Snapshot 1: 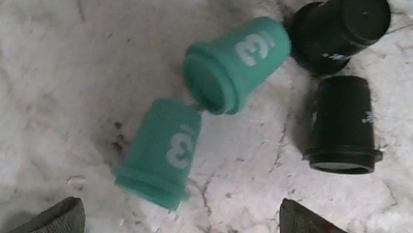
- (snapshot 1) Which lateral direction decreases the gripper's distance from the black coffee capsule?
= right
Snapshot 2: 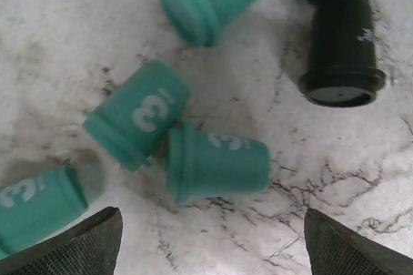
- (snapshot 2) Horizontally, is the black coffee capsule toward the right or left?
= right
